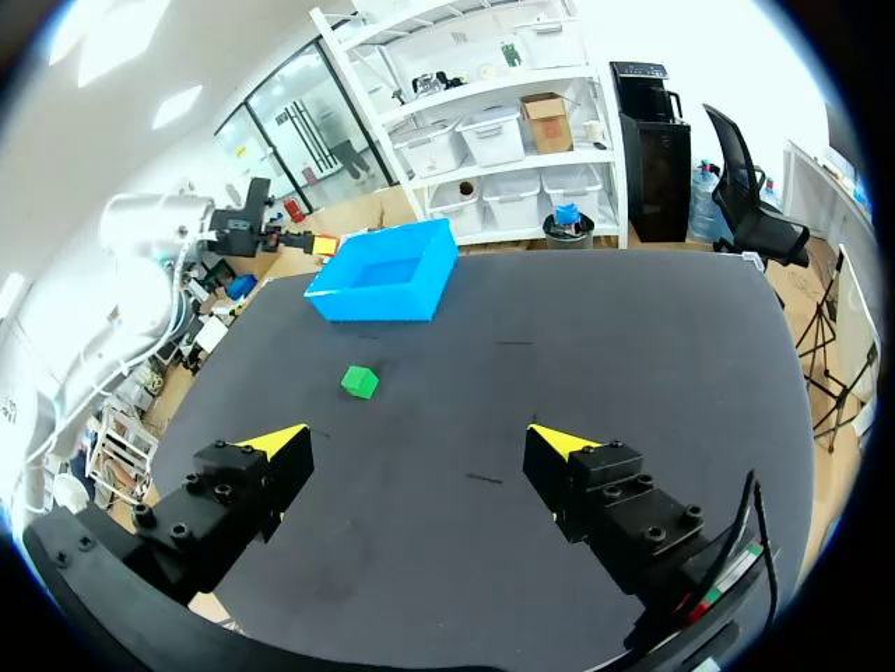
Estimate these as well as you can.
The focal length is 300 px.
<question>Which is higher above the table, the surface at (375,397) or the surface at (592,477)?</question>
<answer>the surface at (592,477)</answer>
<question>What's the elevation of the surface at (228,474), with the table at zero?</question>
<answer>roughly 23.1 cm</answer>
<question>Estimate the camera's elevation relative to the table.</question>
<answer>roughly 27.6 cm</answer>
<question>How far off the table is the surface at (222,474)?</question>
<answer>roughly 23.2 cm</answer>
